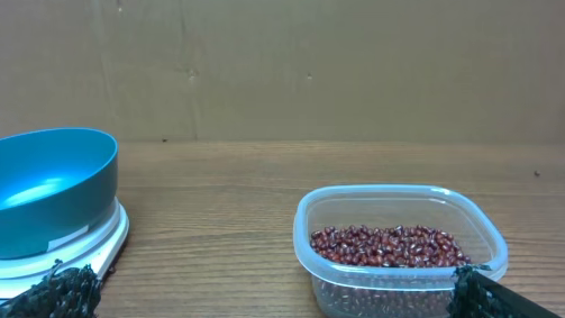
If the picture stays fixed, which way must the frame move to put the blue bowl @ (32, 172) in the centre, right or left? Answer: left
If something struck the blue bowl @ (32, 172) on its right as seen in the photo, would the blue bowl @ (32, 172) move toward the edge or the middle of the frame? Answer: the edge
